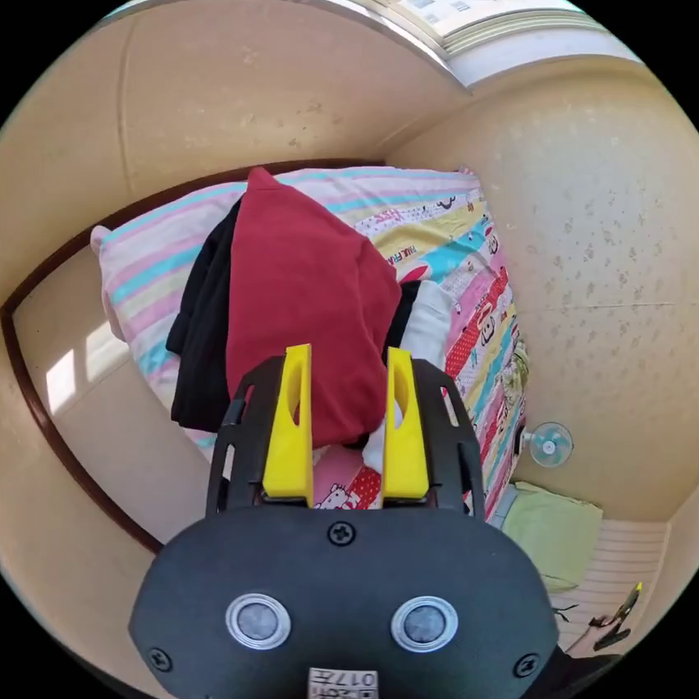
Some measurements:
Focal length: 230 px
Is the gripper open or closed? The gripper is open, with a gap between its two fingers.
What's the range from the camera to the spot at pixel (446, 303)? A rough figure will do. Say it as you would aloud. forty centimetres
Which is the more faraway one, the spot at pixel (512, 306) or the bed at (481, 280)? the spot at pixel (512, 306)
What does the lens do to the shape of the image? It gives a round, fisheye view with curved lines and black corners.
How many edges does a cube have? Twelve edges
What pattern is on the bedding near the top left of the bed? Pastel stripes
